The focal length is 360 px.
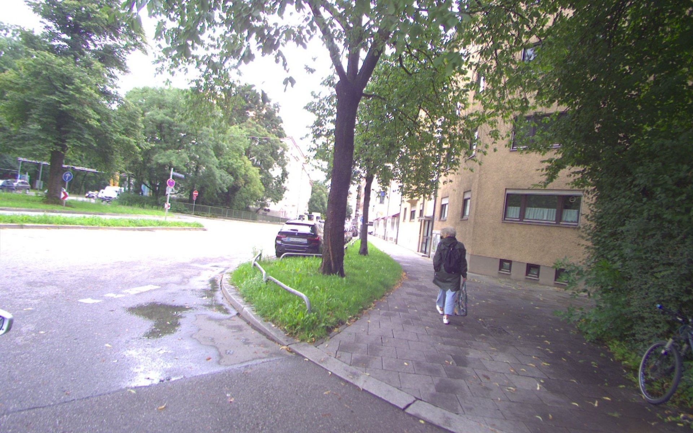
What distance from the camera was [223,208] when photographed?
53.1m

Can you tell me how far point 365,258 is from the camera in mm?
13536

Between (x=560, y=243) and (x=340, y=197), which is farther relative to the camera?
(x=560, y=243)

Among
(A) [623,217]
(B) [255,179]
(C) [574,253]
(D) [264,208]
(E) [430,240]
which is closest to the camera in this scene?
(A) [623,217]

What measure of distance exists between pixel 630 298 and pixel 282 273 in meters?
6.18

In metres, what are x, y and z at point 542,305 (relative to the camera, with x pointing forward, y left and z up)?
(8.83, -4.82, -1.89)

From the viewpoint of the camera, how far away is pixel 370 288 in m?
7.23

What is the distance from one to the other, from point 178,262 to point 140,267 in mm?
1345

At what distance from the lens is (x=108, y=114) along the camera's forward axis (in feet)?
79.7

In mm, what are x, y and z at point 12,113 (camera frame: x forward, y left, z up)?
(23445, 22073, 7155)

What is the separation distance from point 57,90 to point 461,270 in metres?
26.6

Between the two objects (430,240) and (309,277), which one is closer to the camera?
(309,277)

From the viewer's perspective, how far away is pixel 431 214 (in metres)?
23.5

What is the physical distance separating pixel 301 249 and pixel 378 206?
44342mm

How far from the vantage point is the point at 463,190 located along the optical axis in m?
17.0

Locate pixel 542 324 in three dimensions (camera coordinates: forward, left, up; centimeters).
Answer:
(678, -371, -179)

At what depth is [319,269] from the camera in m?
8.26

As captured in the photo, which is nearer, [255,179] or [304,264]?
[304,264]

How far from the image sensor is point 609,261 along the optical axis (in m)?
6.66

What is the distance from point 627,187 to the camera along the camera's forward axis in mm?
5846

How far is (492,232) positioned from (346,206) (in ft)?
28.3

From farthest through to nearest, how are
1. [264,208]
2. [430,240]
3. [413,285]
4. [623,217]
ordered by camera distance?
[264,208], [430,240], [413,285], [623,217]

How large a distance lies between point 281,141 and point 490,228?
57.1 meters
